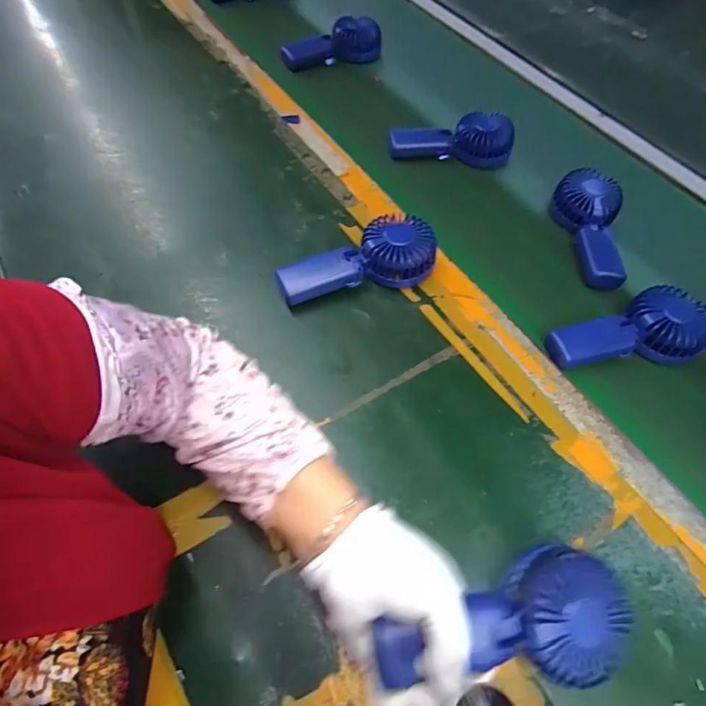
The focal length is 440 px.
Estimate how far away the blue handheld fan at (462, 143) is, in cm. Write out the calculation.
Endpoints: (388, 133), (513, 143)
True span ≈ 18.6 cm
Span in pixels = √((513 - 388)² + (143 - 133)²) = 125 px
Distance = focal length × true span / span in pixels = 440 × 18.6 / 125 = 65.5 cm
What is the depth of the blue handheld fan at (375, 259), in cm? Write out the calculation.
Endpoints: (275, 272), (436, 244)
True span ≈ 18.6 cm
Span in pixels = √((436 - 275)² + (272 - 244)²) = 163 px
Distance = focal length × true span / span in pixels = 440 × 18.6 / 163 = 50.2 cm
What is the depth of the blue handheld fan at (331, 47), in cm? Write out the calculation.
Endpoints: (280, 49), (381, 37)
True span ≈ 17.7 cm
Span in pixels = √((381 - 280)² + (49 - 37)²) = 102 px
Distance = focal length × true span / span in pixels = 440 × 17.7 / 102 = 76.4 cm
